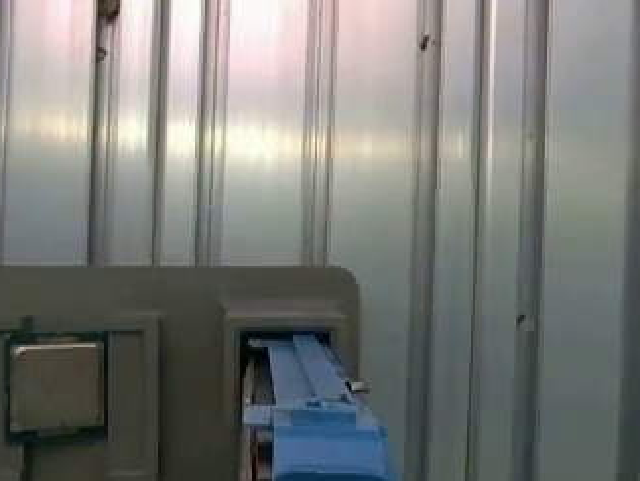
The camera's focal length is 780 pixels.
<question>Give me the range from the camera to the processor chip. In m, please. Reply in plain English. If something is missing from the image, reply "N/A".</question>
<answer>I'd say 0.265 m.</answer>
